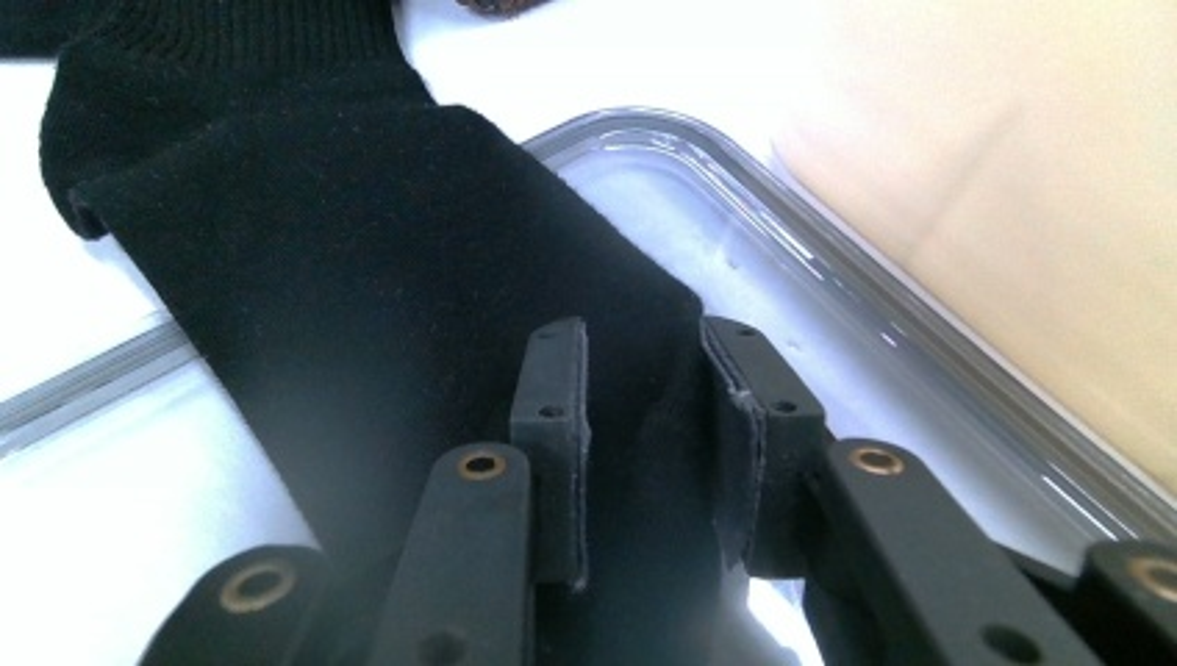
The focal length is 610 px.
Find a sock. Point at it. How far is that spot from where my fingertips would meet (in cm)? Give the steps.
Where the fingertips would meet: pixel (635, 367), depth ≈ 11.2 cm
Sock: pixel (356, 242), depth ≈ 11.4 cm
Forward = object depth - fingertip depth = 11.4 - 11.2 = 0.2 cm
Right of the fingertips ≈ -5.2 cm
Down from the fingertips ≈ -2.3 cm
Straight-line distance = sqrt(forward^2 + right^2 + down^2) = sqrt(0.2^2 + (-5.2)^2 + (-2.3)^2) = 5.7 cm
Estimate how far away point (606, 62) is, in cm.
17.0
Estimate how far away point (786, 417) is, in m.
0.068
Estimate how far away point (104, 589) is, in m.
0.099
